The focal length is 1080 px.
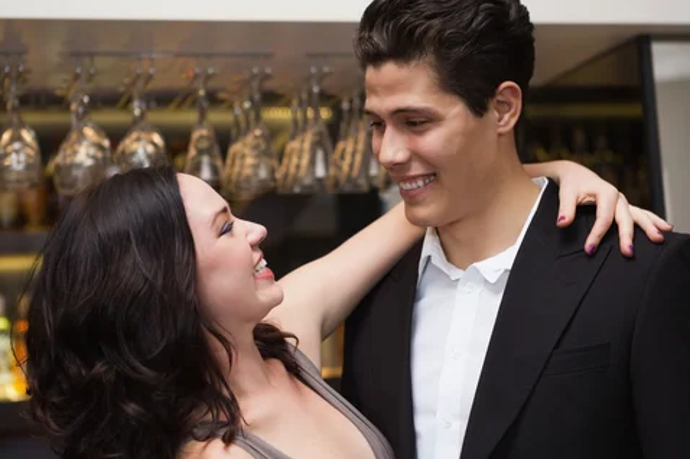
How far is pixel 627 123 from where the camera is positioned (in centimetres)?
277

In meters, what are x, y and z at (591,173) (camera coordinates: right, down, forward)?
(0.44, -0.10, 1.95)

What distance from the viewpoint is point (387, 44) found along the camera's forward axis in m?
1.82

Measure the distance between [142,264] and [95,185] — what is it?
0.66 feet

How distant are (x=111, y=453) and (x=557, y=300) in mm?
765

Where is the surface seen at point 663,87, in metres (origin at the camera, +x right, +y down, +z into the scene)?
(0.79, -0.35, 2.69)

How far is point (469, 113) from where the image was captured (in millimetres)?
1812

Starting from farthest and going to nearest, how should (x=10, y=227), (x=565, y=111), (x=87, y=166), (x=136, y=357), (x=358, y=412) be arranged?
1. (x=10, y=227)
2. (x=565, y=111)
3. (x=87, y=166)
4. (x=358, y=412)
5. (x=136, y=357)

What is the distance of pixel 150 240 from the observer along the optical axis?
5.61 ft

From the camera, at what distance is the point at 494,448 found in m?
1.73

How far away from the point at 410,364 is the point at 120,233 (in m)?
0.58

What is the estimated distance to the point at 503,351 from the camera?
1.78m

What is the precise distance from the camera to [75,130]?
254 cm

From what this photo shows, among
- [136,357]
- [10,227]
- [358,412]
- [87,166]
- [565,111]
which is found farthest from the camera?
[10,227]

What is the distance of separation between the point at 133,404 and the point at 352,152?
1280mm

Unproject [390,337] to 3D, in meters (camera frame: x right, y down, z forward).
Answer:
(0.08, 0.20, 1.99)

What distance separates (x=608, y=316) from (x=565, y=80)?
4.86 ft

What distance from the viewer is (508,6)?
187 centimetres

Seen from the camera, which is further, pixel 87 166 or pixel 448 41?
pixel 87 166

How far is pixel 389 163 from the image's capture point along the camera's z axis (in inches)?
71.2

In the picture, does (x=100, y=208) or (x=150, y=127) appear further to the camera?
(x=150, y=127)

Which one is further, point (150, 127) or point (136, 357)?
point (150, 127)

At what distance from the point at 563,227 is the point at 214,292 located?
60 cm
